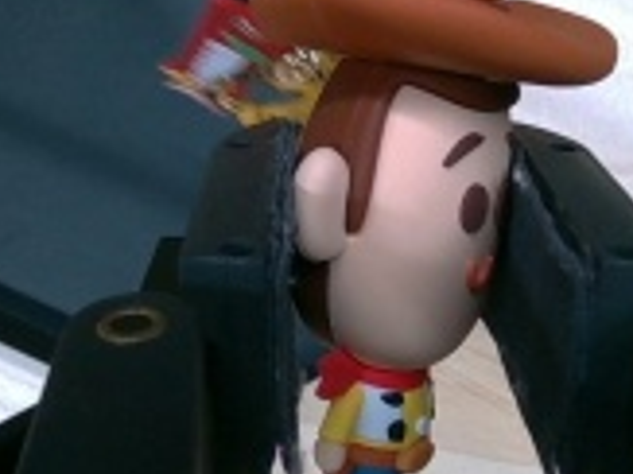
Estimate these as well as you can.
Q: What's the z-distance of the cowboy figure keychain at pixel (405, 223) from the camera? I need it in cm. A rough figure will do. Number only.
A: 9
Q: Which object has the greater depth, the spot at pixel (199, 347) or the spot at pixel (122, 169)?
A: spot at pixel (122, 169)
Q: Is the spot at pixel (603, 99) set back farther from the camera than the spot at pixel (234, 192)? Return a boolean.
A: True
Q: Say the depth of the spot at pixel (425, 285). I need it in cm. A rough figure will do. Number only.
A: 9
